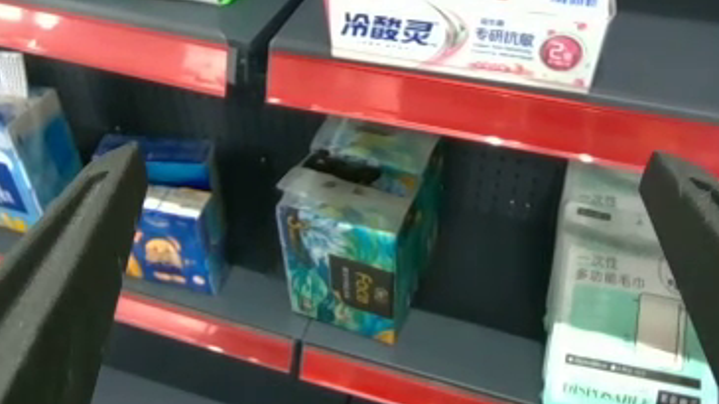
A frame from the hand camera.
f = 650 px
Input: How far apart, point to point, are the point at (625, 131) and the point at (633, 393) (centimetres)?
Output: Approx. 33.7 centimetres.
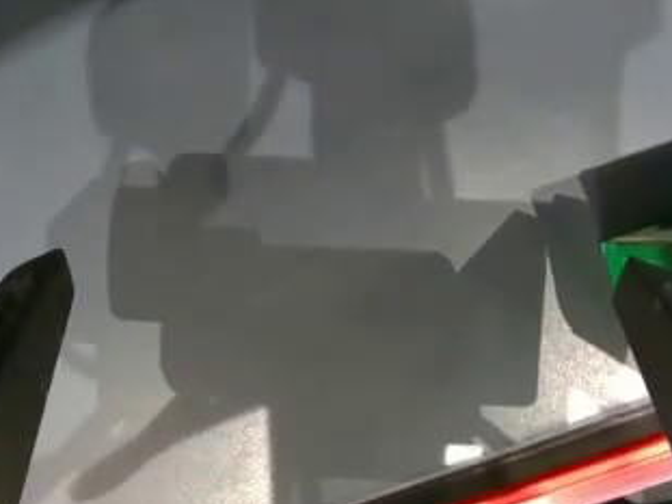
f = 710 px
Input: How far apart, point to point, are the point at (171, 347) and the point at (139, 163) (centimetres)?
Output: Approx. 4.3 centimetres.
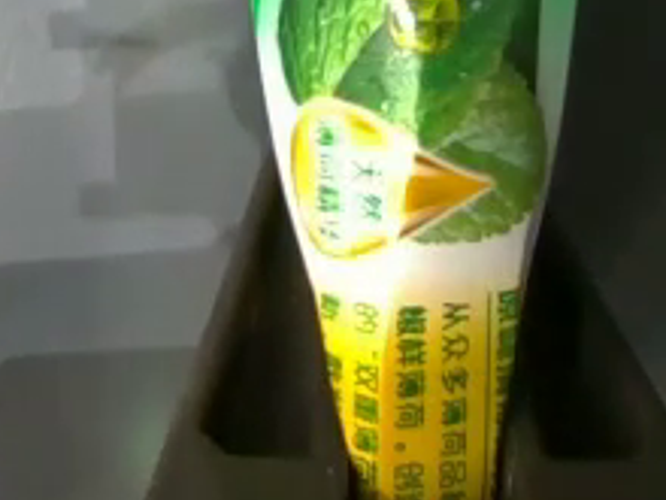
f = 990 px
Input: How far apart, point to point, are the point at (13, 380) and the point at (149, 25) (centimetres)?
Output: Approx. 5.3 centimetres.
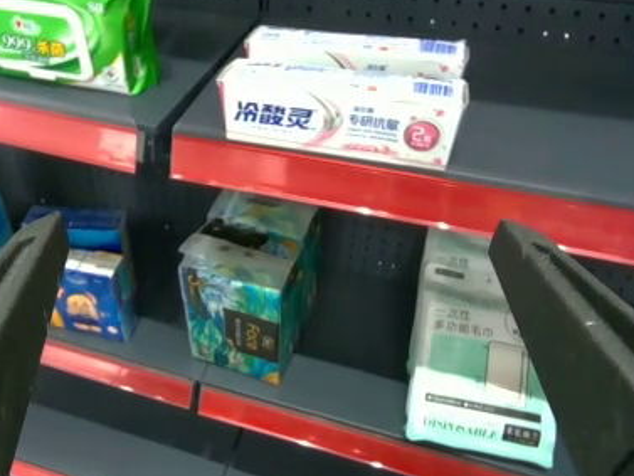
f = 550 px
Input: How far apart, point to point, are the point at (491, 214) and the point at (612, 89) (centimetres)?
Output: Approx. 23.4 centimetres.
